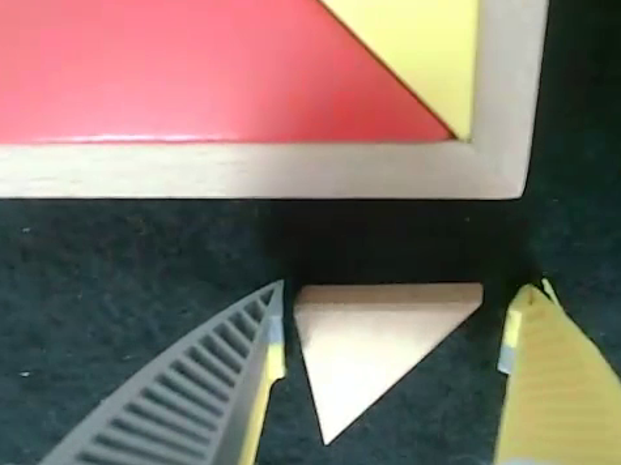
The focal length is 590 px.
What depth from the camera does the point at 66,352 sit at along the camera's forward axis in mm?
135

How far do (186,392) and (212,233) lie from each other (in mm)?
34

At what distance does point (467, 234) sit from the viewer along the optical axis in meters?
0.109

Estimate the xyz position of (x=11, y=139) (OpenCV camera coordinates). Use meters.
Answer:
(-0.055, -0.017, 0.110)

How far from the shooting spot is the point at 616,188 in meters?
0.101

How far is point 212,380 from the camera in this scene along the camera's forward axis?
95mm

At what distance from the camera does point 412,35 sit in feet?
0.297

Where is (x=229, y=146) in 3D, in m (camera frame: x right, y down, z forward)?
(-0.014, -0.015, 0.103)

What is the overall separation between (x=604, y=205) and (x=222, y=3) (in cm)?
7.2

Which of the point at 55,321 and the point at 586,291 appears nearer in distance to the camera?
the point at 586,291

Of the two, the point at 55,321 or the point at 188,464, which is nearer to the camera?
the point at 188,464

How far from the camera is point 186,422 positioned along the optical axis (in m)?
0.088

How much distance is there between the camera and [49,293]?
12.9cm

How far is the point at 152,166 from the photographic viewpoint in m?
0.107

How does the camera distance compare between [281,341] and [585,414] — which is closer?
[585,414]

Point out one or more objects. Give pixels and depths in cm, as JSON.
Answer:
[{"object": "small pale triangle", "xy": [373, 341], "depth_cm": 11.9}]

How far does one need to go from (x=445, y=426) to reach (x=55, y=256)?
8.9 centimetres

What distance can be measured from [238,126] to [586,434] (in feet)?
0.232
